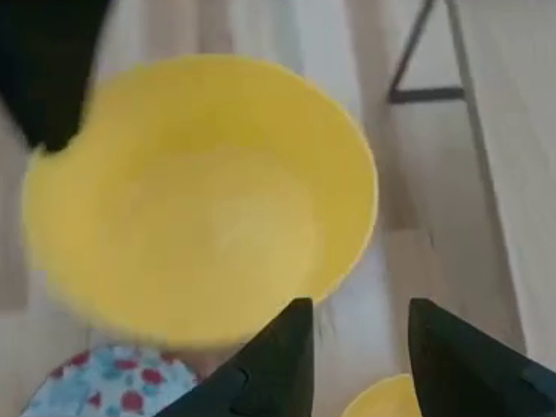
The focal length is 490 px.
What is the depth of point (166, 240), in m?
0.19
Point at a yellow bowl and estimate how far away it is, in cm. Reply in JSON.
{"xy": [200, 206], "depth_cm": 19.8}
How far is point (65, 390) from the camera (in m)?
0.30
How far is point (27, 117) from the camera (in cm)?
16.2
